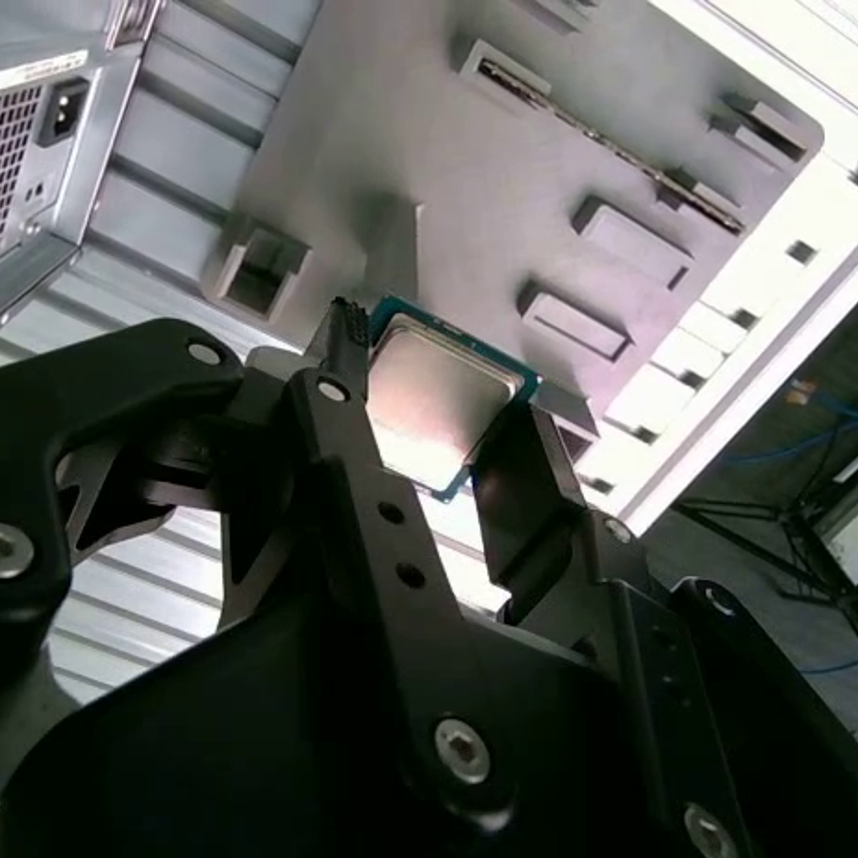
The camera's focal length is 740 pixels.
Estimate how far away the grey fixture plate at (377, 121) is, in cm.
33.9
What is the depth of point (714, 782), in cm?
7.6
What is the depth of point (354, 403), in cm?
11.4
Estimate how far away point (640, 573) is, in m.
0.114
